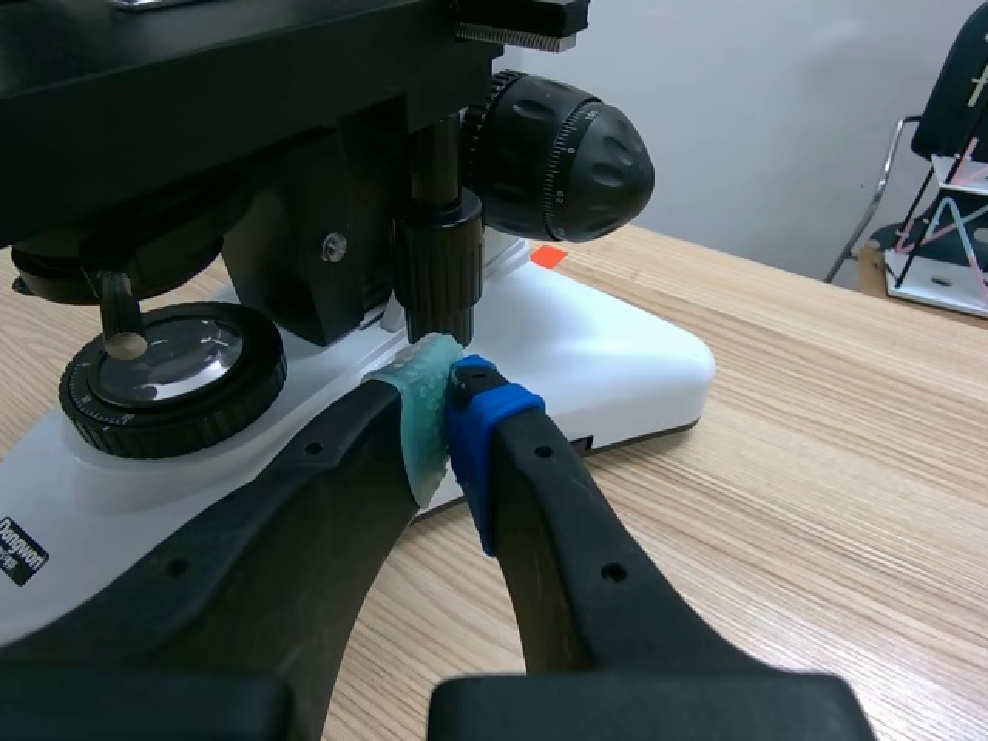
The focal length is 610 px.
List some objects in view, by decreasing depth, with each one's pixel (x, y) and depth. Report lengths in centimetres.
black chair: [953, 125]; 82.8 cm
orange sticker: [548, 257]; 41.5 cm

